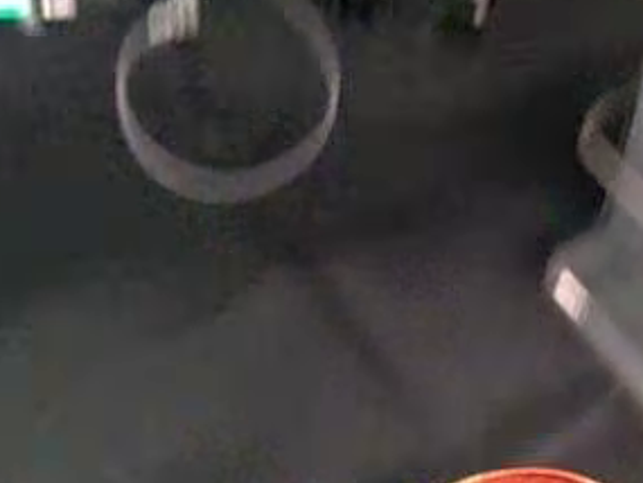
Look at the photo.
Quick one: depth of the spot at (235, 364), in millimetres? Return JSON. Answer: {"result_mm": 340}
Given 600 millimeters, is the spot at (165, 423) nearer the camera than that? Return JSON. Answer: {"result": true}
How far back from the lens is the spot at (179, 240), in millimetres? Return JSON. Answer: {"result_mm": 374}
